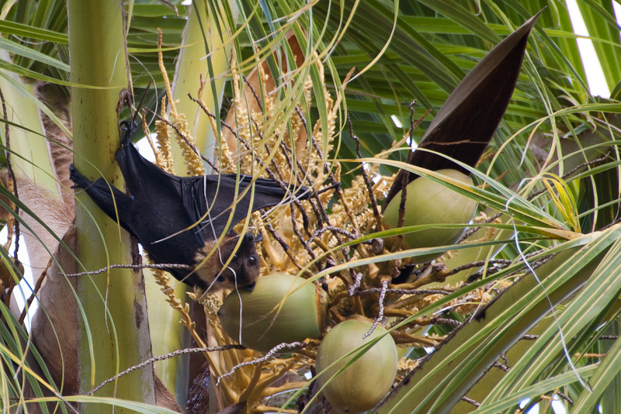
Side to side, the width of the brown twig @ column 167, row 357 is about 6 mm.
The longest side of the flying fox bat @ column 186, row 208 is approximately 287 mm.
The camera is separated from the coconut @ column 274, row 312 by 1127 mm.
